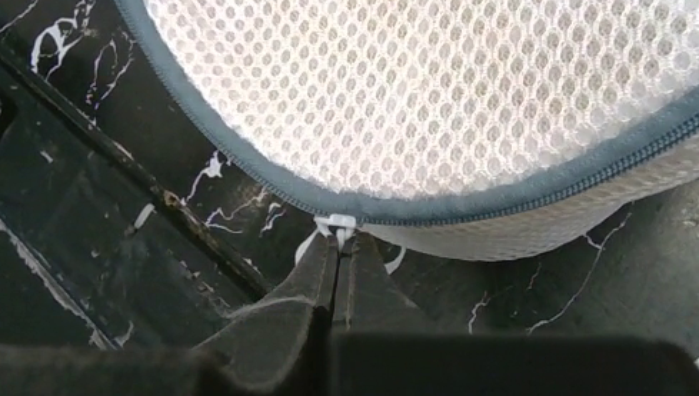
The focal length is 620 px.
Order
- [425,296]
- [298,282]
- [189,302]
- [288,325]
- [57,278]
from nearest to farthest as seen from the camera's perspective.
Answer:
[288,325] < [298,282] < [425,296] < [189,302] < [57,278]

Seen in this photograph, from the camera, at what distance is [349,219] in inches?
5.15

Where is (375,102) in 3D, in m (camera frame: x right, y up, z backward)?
(0.006, 0.021, -0.136)

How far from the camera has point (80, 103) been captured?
330 mm

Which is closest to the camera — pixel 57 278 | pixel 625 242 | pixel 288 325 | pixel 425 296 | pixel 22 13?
pixel 288 325

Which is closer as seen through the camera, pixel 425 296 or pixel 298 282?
pixel 298 282

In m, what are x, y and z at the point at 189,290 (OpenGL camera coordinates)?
(-0.073, -0.042, -0.290)

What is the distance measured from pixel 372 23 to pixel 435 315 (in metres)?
0.14

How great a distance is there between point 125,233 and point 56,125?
80mm

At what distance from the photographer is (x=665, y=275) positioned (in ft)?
0.70

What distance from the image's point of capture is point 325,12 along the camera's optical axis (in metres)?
0.14

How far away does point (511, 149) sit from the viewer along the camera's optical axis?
0.12 metres

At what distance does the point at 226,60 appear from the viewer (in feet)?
0.49

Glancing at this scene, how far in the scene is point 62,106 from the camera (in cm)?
33.7

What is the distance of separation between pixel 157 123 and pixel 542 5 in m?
0.23

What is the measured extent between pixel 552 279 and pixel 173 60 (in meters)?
0.15

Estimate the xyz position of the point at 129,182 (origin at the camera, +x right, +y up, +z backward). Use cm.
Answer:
(-10.9, 0.8, -31.3)

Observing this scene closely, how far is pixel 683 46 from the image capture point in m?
0.11

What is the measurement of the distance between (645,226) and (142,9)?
178 millimetres

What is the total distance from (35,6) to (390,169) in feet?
1.02

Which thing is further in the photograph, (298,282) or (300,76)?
(300,76)

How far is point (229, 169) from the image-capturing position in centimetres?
28.8

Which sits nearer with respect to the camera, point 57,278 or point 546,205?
point 546,205
